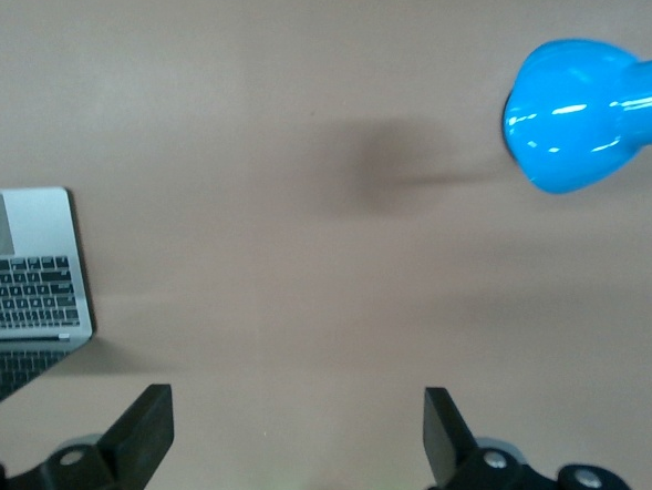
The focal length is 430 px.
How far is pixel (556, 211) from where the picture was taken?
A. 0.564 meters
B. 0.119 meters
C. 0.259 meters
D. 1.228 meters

A. 0.564 meters

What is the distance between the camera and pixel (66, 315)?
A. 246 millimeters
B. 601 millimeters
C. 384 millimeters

B. 601 millimeters

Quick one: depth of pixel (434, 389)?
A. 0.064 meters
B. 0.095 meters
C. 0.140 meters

C. 0.140 meters

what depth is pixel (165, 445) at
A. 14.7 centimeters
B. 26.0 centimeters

A. 14.7 centimeters

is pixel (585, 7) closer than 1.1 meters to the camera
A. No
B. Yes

B. Yes

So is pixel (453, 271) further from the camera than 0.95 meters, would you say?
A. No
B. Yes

A. No

